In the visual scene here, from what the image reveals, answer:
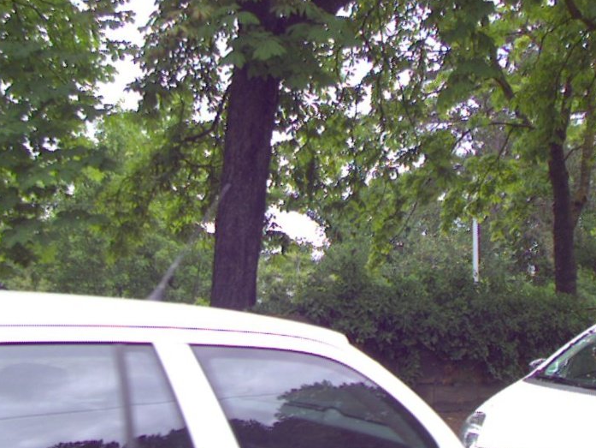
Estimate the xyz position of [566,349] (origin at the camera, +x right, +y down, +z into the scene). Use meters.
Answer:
(1.68, 0.77, 5.47)

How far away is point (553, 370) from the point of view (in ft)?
16.8

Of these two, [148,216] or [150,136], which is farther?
[148,216]

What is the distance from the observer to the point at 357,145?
11397 mm

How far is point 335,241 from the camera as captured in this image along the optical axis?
42.5 meters

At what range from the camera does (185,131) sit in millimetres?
11098

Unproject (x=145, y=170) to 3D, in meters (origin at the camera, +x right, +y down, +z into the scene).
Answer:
(-2.08, -0.70, 11.53)

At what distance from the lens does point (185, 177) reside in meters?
12.6

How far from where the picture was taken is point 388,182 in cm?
1301

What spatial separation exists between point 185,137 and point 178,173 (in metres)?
0.51

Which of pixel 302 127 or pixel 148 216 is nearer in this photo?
pixel 302 127

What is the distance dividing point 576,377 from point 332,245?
33120mm

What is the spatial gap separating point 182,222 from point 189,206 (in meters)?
0.32

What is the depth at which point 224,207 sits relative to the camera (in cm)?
869

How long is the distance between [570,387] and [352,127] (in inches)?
271

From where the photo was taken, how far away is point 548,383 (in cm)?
492

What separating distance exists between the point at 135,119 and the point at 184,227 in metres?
3.28

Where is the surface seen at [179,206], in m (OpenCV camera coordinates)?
(-1.80, -0.25, 12.78)

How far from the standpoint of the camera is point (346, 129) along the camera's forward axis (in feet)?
37.8

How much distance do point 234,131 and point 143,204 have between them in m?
3.72
